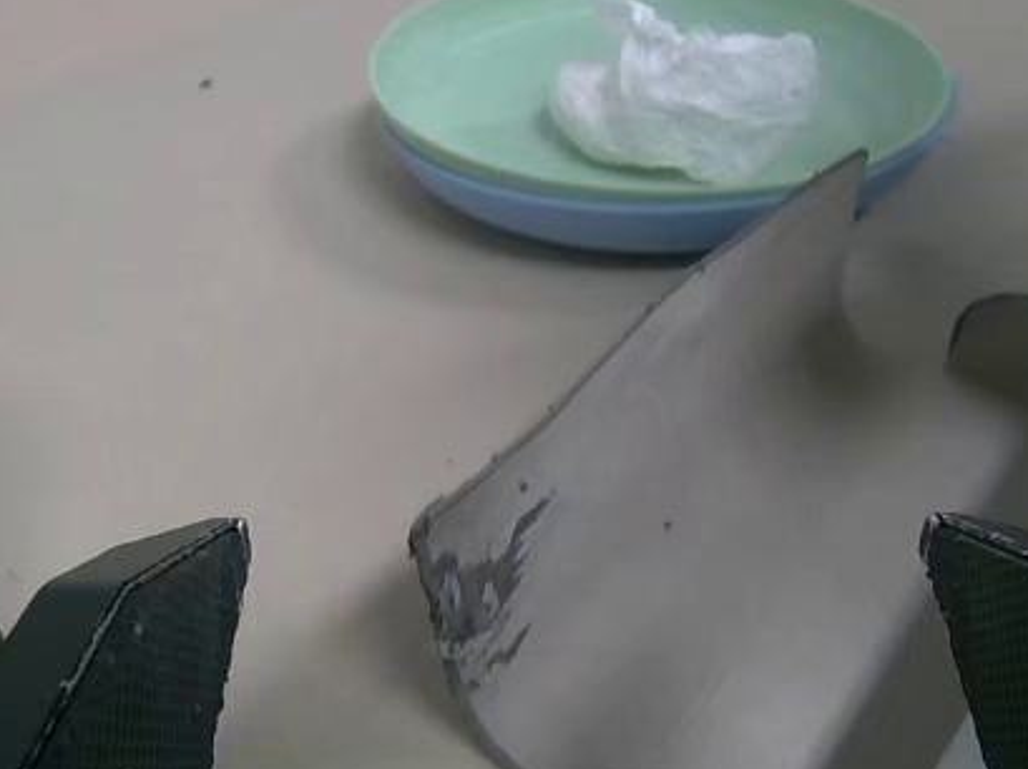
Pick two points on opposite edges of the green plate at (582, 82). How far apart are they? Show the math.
Actual size: about 18.4 cm
Edges: (373, 82), (951, 82)
Apparent size = 951 - 373 = 578 px
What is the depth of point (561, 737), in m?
0.164
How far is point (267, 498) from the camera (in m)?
0.219
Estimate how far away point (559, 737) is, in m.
0.164
